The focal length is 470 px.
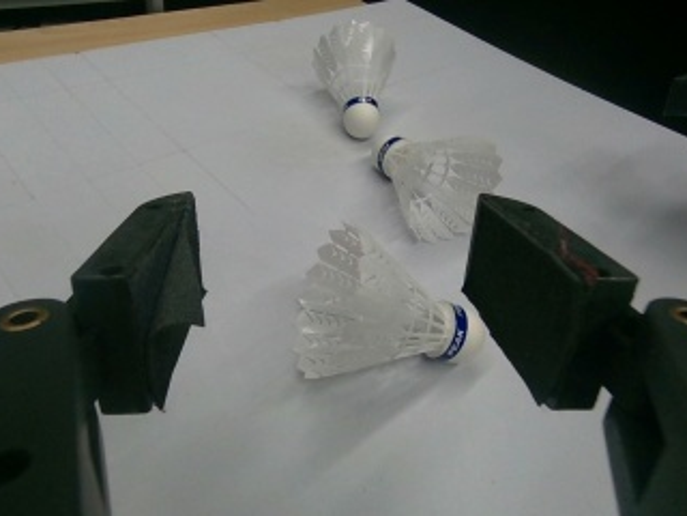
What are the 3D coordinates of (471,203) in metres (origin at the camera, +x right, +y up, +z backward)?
(0.075, 0.033, -0.281)

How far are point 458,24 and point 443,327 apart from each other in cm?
53.7

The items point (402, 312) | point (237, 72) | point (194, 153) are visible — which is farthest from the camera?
point (237, 72)

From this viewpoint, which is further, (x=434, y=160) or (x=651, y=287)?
(x=651, y=287)

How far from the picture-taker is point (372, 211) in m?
0.28

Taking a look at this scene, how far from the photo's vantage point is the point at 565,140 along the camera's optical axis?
0.40 m

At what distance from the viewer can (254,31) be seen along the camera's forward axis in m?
0.45

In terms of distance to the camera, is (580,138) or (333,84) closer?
(333,84)

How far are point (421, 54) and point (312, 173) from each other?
0.26 m

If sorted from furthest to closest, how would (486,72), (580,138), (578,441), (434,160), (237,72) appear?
(486,72), (580,138), (237,72), (434,160), (578,441)

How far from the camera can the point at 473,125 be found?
15.62 inches

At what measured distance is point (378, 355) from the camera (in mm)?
186

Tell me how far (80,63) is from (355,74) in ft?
0.69

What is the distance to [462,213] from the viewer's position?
11.18 inches

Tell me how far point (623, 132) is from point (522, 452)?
1.179ft

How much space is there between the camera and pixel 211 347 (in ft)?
0.64

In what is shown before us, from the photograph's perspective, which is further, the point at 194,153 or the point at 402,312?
the point at 194,153

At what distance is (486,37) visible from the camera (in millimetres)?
597

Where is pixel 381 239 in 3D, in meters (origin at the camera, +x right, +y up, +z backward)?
(0.021, 0.010, -0.266)

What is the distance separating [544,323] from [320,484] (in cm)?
11.4

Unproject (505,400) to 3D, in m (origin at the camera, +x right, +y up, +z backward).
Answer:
(0.071, -0.063, -0.210)

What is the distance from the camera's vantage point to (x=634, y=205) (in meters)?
0.35

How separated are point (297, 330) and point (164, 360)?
0.13 metres
